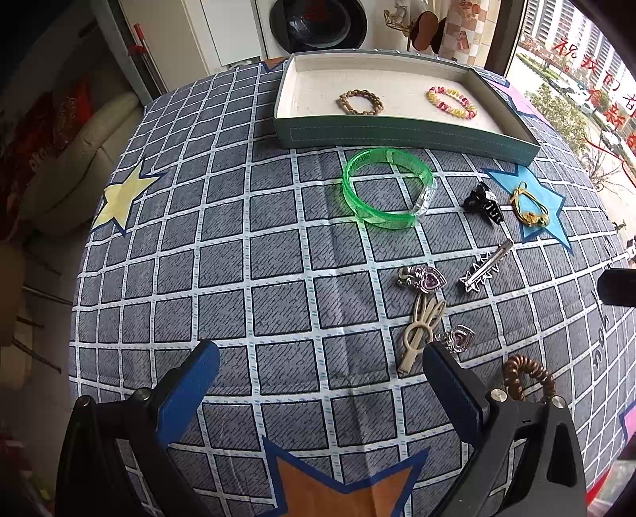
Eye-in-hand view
1. the spot at pixel (227, 97) or the spot at pixel (286, 213) nearer to camera
the spot at pixel (286, 213)
2. Please report the distance between the lens and the checked cloth near (238, 278). Answer in inches. Round it.
about 7 inches
3. What depth does the camera see the spot at pixel (246, 270) at? Answer in inches. Round it.
about 7 inches
4. Compared with the spot at pixel (243, 81), is the spot at pixel (208, 460) closer to the camera? (yes/no)
yes
